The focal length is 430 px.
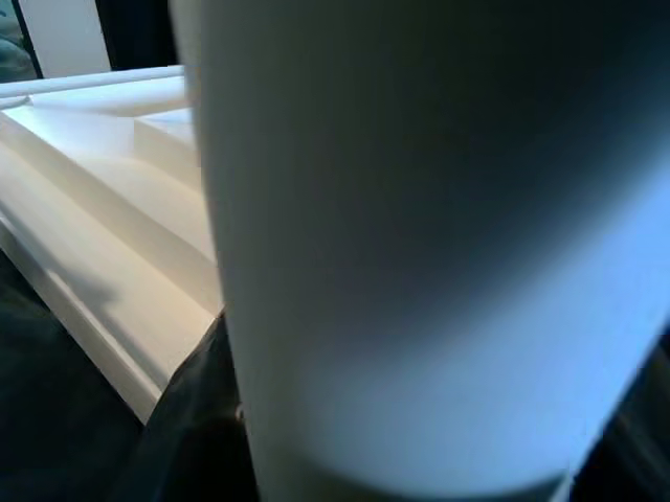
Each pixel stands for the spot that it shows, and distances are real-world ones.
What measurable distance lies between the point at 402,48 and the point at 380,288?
0.024 meters

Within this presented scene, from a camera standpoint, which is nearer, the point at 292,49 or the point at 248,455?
the point at 292,49

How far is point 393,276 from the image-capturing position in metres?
0.046

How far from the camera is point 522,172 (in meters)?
0.040

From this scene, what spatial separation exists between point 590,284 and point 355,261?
0.027 meters

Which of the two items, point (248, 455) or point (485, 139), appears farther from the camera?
point (248, 455)

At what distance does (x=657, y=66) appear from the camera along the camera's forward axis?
1.45 inches

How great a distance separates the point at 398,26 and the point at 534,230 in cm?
2.4

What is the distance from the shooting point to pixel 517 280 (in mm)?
46

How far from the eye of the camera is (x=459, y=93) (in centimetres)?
3.8

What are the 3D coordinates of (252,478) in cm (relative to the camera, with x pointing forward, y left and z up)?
(6.3, 1.3, -3.6)

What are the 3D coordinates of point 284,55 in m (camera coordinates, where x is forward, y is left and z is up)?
(0.042, 0.005, 0.019)

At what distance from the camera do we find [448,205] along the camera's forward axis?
0.042 meters

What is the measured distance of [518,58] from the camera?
36mm

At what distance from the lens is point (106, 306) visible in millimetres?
190

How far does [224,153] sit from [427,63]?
0.027m

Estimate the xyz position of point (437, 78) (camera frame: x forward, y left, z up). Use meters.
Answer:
(0.038, -0.009, 0.015)

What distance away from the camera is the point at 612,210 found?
4.4cm
